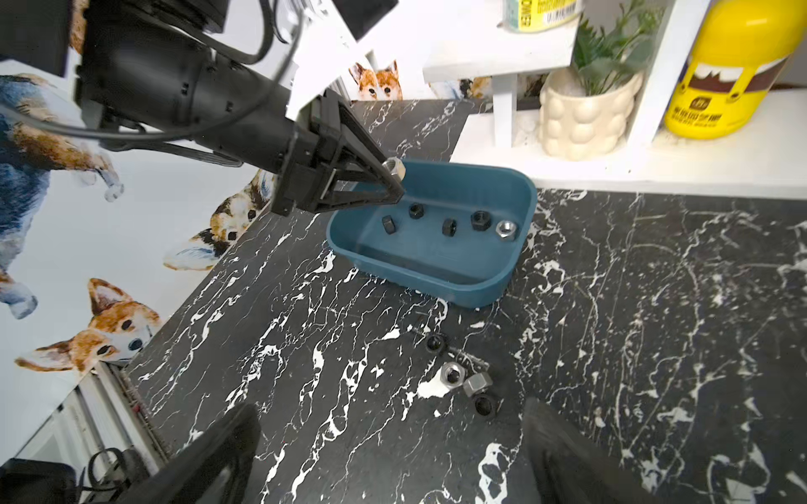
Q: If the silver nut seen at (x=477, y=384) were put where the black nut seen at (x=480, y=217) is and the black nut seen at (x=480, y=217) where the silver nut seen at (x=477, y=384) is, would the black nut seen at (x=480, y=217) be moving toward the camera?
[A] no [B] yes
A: B
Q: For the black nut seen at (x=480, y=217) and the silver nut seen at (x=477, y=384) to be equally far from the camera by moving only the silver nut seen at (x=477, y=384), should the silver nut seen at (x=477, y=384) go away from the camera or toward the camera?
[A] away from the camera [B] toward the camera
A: A
